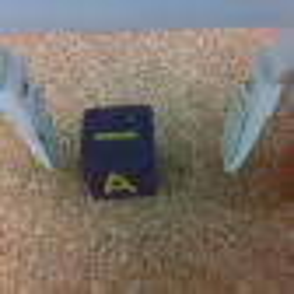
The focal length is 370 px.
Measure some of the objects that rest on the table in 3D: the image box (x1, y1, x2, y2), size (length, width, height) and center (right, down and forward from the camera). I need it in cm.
dark purple cube: [80, 105, 158, 200]; [3.5, 3.5, 3.7]; [-1.3, 0.4, 18.8] cm

